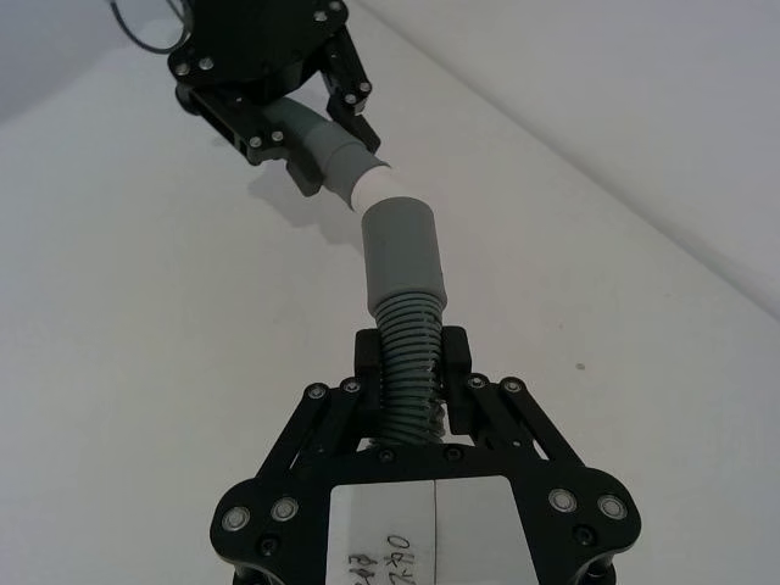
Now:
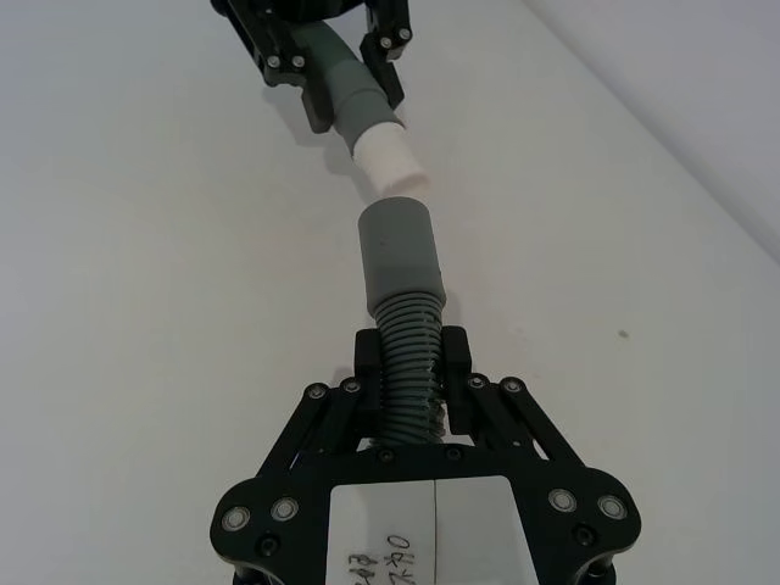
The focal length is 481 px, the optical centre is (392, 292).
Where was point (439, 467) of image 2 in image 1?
on the gripper
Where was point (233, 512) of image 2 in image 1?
on the gripper
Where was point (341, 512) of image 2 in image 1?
moved
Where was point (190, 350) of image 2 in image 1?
[156, 461]
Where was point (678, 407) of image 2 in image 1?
[626, 431]
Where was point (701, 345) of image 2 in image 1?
[638, 368]
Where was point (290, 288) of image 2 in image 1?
[247, 382]
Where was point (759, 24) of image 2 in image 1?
[632, 75]
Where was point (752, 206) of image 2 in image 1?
[666, 227]
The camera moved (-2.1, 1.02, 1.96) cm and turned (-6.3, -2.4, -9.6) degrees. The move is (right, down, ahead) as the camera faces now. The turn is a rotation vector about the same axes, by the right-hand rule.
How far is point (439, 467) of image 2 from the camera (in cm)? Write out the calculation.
Same point in image 1: it moves with the camera, so can't triangulate
Estimated depth ≈ 11.6 cm
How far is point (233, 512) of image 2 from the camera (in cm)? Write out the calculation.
Same point in image 1: it moves with the camera, so can't triangulate
Estimated depth ≈ 10.9 cm
